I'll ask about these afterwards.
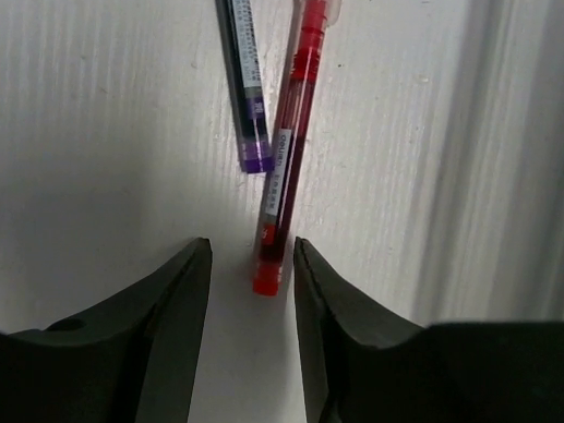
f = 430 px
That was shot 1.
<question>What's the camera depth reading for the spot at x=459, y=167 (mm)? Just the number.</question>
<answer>170</answer>
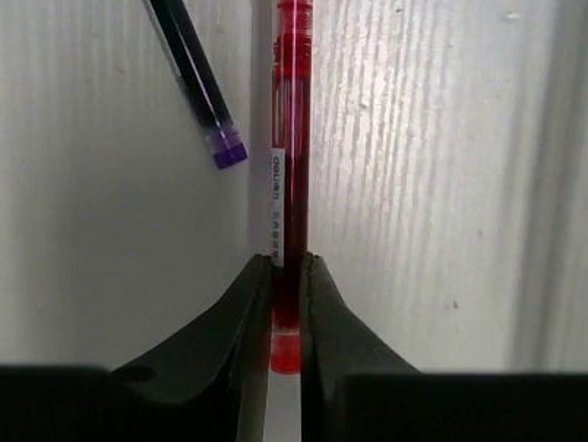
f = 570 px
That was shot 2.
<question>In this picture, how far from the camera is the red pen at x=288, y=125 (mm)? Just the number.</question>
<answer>145</answer>
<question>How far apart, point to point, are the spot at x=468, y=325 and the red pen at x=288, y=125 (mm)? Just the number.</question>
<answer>87</answer>
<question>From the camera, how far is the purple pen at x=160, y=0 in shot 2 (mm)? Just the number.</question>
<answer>156</answer>
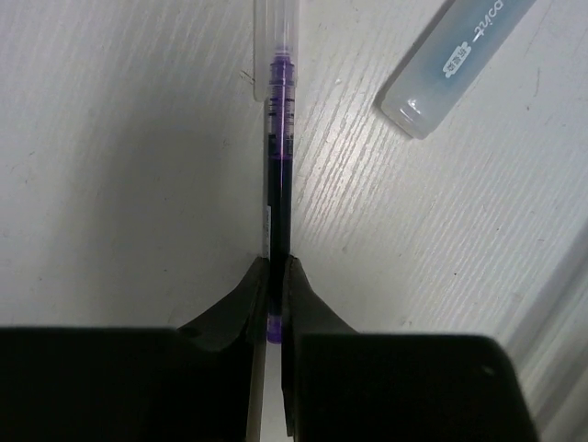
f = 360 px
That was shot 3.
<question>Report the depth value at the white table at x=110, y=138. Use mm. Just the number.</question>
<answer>134</answer>
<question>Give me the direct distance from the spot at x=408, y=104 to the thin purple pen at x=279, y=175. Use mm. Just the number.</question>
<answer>55</answer>
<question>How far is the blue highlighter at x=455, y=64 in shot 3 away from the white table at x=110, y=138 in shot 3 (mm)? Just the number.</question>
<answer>129</answer>
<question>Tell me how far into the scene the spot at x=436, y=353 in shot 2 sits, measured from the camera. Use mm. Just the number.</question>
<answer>180</answer>
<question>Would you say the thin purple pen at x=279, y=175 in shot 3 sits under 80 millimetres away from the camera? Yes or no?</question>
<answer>no</answer>
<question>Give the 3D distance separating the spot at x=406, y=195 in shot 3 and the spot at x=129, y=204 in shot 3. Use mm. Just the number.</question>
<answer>112</answer>
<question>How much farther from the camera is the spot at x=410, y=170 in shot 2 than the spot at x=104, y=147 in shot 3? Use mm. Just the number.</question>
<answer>34</answer>
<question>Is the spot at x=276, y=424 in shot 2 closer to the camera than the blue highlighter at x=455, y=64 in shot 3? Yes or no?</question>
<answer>no</answer>
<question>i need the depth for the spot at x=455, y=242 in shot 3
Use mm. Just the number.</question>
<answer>155</answer>
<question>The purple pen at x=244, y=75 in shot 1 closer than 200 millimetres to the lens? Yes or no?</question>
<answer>yes</answer>
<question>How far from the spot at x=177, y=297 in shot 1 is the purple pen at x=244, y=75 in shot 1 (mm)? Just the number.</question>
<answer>77</answer>
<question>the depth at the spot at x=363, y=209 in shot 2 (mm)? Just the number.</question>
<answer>171</answer>
